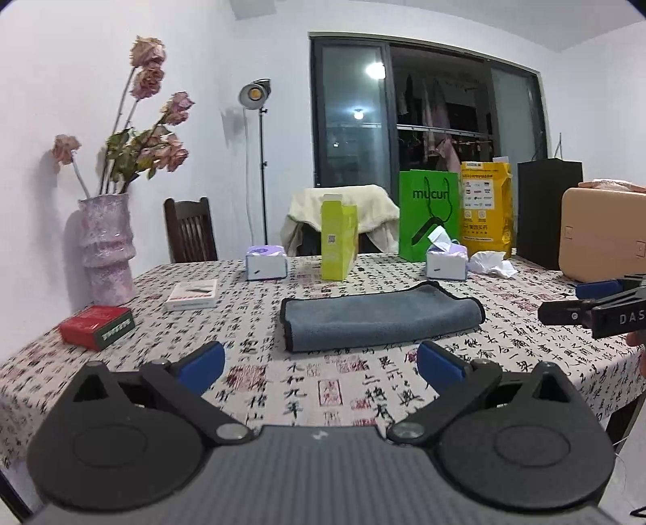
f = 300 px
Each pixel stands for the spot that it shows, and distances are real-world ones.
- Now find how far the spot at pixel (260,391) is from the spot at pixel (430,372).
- It comes to 22.1 cm.
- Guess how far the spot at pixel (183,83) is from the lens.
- Around 107.0 cm.
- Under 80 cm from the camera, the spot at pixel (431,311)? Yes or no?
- yes
